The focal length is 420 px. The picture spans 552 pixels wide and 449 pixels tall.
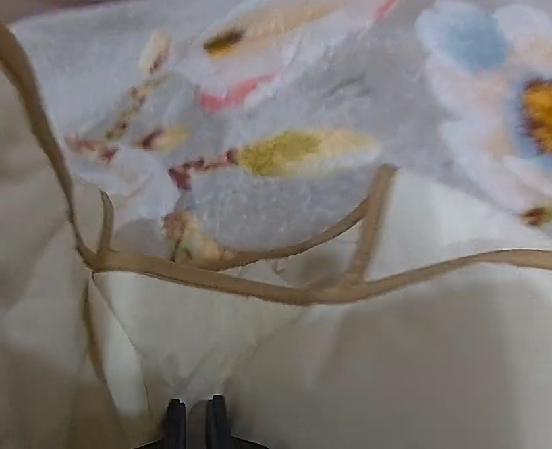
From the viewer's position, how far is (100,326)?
0.126 meters

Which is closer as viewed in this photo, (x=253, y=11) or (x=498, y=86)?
(x=498, y=86)

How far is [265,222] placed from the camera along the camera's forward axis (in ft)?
0.681

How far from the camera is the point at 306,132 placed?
0.222 meters

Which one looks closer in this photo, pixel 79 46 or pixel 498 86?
pixel 498 86

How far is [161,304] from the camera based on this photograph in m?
0.128

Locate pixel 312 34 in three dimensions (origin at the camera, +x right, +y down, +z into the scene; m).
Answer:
(0.028, -0.122, 0.247)

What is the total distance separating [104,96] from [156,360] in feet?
0.945

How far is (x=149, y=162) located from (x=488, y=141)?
0.653 ft

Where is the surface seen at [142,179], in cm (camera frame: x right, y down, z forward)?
(-8.2, -3.0, 25.3)

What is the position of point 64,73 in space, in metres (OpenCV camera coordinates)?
(-0.205, -0.166, 0.371)

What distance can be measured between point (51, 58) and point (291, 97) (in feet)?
0.991

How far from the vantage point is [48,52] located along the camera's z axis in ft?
1.250

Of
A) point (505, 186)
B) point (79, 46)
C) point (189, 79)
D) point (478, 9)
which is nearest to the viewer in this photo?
point (505, 186)

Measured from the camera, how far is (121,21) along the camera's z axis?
1.251 ft

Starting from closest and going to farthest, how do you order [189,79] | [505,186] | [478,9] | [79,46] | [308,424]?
[308,424] < [505,186] < [478,9] < [189,79] < [79,46]

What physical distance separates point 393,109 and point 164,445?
0.615 ft

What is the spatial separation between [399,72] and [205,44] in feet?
0.490

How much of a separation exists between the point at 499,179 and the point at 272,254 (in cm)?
11.7

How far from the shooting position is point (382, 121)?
20.6cm

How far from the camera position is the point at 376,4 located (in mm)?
243

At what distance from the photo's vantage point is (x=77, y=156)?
28.7cm

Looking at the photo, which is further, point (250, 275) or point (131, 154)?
point (131, 154)
